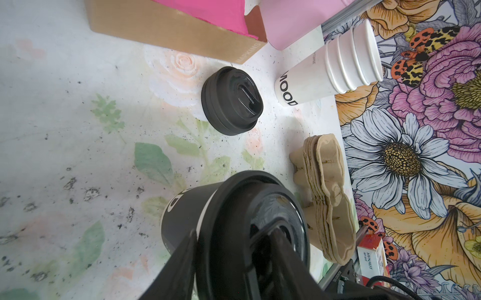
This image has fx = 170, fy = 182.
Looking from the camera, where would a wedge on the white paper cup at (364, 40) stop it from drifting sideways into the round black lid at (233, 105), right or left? left
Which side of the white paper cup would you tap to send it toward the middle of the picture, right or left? right
